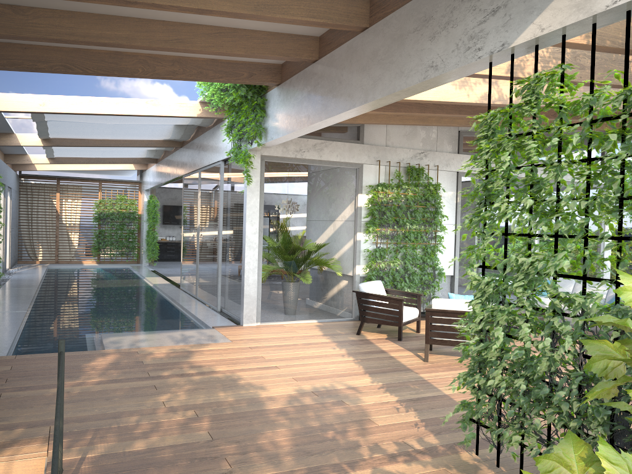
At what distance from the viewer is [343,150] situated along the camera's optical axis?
356 inches

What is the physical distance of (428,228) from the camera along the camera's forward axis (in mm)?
9658

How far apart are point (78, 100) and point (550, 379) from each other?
7.98m

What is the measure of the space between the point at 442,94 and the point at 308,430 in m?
4.75

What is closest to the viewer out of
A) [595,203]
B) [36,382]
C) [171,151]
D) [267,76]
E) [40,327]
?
[595,203]

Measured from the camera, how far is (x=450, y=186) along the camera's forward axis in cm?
1002

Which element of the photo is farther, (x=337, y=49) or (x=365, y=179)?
(x=365, y=179)

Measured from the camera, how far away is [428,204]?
9.52 metres

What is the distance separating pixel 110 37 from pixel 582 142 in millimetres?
4276

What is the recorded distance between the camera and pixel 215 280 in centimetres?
1013

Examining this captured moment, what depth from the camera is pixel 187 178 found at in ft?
41.7

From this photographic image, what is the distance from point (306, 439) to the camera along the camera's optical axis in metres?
4.01

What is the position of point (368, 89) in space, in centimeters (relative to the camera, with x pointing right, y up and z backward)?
(48, 134, -500)

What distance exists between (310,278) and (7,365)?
178 inches

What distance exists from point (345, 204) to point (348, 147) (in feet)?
3.12

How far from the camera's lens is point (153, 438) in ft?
13.0

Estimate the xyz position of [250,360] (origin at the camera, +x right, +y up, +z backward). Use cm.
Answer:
(-75, -142, -630)

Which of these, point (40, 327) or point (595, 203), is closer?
point (595, 203)

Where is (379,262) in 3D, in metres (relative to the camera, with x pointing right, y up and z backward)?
(1.07, -0.43, -9.21)

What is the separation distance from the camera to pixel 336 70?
5.62m

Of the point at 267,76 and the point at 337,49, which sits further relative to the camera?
the point at 267,76

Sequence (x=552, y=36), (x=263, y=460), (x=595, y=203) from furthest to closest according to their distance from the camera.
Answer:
1. (x=263, y=460)
2. (x=552, y=36)
3. (x=595, y=203)

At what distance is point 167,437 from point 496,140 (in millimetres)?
3078
